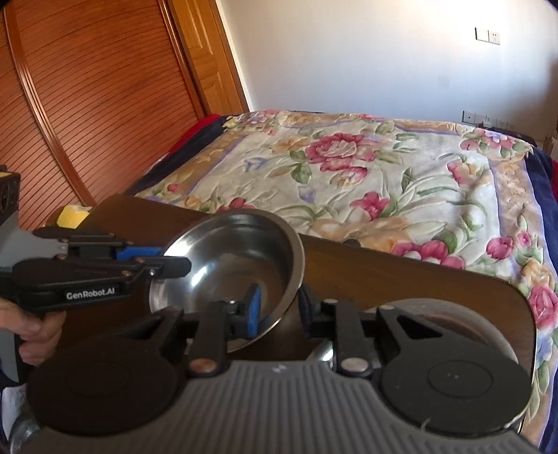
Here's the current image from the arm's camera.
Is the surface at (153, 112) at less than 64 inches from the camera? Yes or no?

yes

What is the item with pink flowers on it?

It is a pale piece of cloth with a floral print.

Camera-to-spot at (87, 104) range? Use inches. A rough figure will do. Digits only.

27

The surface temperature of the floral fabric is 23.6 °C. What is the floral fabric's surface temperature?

The floral fabric's surface temperature is 23.6 °C.

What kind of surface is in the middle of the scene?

It is a dark brown surface, partly covered by a floral cloth.

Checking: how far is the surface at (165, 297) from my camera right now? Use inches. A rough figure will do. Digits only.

7

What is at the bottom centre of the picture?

It is a black gripper with ridged fingers.

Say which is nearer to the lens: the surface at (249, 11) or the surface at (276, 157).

surface at (276, 157)

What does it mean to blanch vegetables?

Boil briefly, then cool quickly

